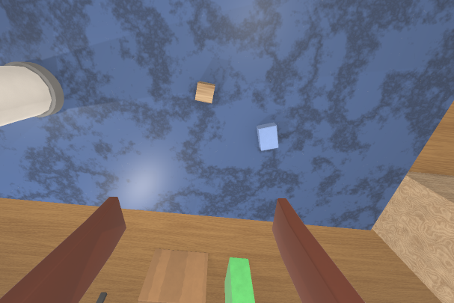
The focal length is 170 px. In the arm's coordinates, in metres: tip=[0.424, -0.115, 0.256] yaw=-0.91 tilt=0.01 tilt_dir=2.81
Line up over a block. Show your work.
Block: at (205, 92)
Spot straight below the gripper: (212, 110)
Offset right in the image ≈ -0.010 m
Offset up in the image ≈ 0.036 m
Image right, in the arm's axes = (cos(yaw), sin(yaw)) = (cos(-0.91), sin(-0.91)) = (0.614, -0.790)
Image up, in the arm's axes = (-sin(yaw), cos(yaw)) = (0.790, 0.614)
Move = offset right · image right + offset up · image up = -0.010 · (0.614, -0.790) + 0.036 · (0.790, 0.614) = (0.022, 0.030) m
Target = tip + move = (0.424, -0.115) + (0.022, 0.030) = (0.446, -0.085) m
Distance to move = √(0.022² + 0.030²) = 0.037 m
Lined up before the move (within 0.02 m)? 0.037 ≥ 0.02, so no
